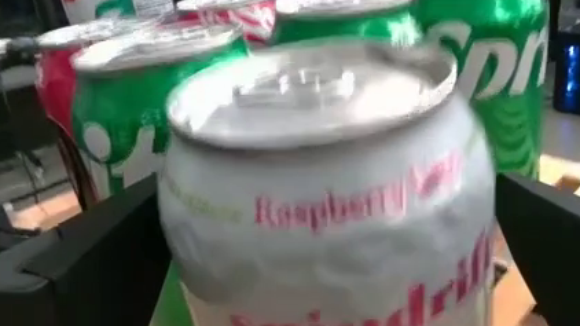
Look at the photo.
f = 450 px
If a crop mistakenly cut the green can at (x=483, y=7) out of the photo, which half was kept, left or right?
left
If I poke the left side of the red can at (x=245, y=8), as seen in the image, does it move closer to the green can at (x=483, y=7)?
yes
